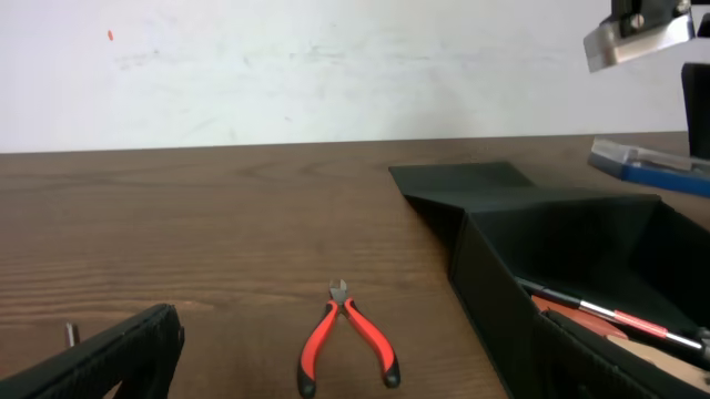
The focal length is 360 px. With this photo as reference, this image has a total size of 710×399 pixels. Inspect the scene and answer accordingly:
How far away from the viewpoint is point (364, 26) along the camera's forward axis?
0.534 m

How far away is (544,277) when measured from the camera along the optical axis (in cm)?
35.9

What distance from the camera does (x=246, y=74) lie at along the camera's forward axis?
543 millimetres

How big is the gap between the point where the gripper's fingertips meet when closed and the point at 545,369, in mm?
48

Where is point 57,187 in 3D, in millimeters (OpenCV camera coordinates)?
(-394, -16, 466)

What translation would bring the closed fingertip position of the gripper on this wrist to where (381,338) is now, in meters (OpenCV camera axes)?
(0.019, 0.073, 0.183)

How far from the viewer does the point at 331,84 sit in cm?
57.3

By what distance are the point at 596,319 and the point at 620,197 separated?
0.129 metres

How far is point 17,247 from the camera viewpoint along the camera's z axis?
365 mm

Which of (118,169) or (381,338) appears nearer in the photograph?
(381,338)

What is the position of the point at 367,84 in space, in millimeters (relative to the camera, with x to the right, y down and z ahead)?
(16, -187, 582)

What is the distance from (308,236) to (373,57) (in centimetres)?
31.9

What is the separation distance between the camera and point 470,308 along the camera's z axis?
0.310 metres

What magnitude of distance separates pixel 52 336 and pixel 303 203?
0.267 m

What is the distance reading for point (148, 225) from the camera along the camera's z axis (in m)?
0.406

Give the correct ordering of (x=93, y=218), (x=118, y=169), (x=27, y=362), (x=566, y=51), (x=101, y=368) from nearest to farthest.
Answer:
(x=101, y=368) < (x=27, y=362) < (x=93, y=218) < (x=118, y=169) < (x=566, y=51)

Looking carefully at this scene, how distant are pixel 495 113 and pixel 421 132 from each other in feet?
0.460

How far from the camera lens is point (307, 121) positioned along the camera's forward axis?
598mm

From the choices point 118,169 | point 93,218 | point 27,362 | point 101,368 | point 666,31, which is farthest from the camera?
point 118,169

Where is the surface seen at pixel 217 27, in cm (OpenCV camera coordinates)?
(-19.7, -24.5, 50.5)

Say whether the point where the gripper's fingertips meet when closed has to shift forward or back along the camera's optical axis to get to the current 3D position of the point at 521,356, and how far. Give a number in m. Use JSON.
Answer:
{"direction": "forward", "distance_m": 0.145}

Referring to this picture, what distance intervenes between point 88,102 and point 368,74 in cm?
42.3

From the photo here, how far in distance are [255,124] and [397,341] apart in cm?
43.0

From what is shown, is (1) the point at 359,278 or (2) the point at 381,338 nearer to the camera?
(2) the point at 381,338

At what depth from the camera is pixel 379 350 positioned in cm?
27.1

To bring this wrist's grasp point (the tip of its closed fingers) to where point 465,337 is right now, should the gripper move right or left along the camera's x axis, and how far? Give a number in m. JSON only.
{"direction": "right", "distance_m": 0.089}

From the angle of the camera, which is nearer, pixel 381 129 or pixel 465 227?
pixel 465 227
